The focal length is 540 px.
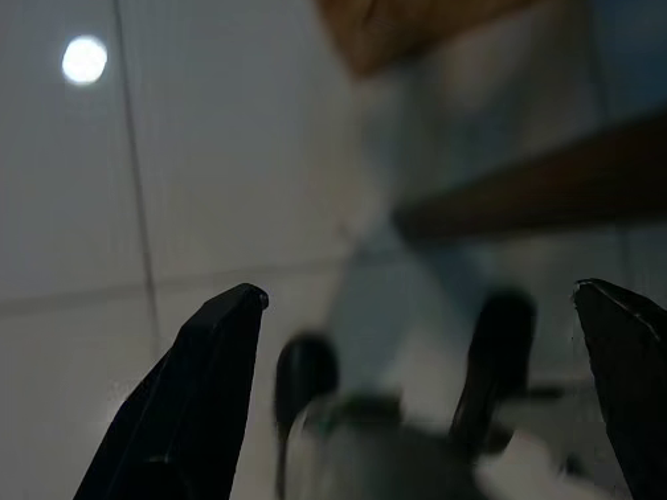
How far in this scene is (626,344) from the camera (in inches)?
3.52

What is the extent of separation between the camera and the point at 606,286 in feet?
0.322

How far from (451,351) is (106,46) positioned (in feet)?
1.642

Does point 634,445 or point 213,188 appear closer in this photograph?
point 634,445

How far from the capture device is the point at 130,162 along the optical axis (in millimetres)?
574

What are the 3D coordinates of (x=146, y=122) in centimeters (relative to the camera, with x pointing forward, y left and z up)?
(57.7, 19.7, 13.5)

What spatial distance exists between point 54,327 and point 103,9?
0.332 metres

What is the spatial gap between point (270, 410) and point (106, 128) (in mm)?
340

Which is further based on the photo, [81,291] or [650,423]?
[81,291]

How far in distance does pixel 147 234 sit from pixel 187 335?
517 millimetres

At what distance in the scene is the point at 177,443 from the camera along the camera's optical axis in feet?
0.231

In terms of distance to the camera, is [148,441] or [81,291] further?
[81,291]

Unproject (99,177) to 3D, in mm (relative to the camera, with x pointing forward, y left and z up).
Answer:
(568, 240, 75)

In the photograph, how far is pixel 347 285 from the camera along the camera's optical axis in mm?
605

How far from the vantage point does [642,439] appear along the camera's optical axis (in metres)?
0.083

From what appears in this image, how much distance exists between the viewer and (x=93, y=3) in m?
0.569

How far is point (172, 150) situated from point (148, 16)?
14.7cm

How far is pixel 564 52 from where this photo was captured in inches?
29.53

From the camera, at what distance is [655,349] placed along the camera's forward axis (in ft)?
0.264

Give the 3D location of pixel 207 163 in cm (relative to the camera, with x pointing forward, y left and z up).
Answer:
(58.8, 13.6, 9.4)

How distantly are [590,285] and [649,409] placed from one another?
0.027 metres
